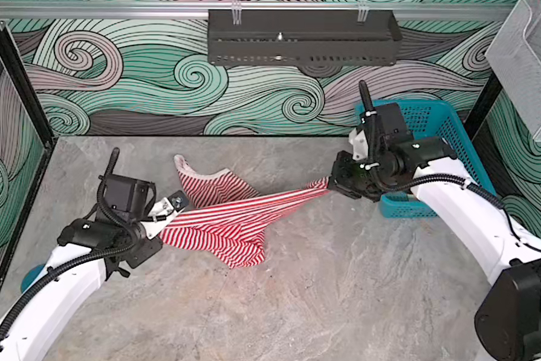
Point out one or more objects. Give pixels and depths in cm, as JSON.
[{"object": "black perforated metal shelf", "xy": [362, 35], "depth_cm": 97.0}]
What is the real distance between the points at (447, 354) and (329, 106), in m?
0.660
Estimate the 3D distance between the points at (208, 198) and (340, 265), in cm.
34.9
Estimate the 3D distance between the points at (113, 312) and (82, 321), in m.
0.064
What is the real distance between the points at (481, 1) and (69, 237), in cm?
97.0
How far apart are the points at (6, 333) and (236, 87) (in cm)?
84.2
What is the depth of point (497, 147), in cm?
114.0
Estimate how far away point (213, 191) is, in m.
1.093
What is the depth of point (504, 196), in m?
1.109
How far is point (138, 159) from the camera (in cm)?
119.0
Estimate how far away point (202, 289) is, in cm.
95.4
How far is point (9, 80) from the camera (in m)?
1.082
